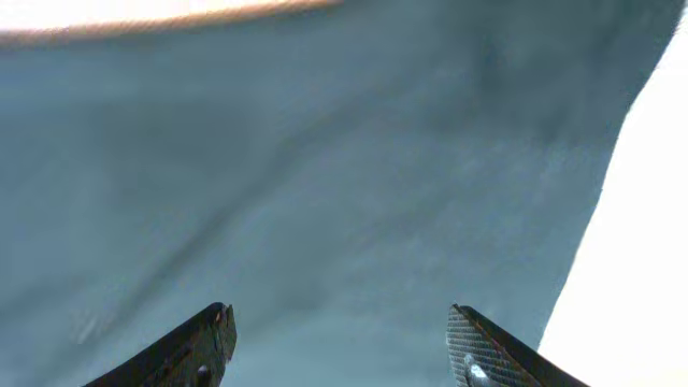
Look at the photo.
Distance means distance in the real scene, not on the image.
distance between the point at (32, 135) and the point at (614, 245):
29.0 cm.
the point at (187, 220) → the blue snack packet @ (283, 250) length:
Not in this picture.
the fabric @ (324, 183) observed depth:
16.7 cm.
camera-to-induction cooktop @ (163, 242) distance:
No induction cooktop visible.
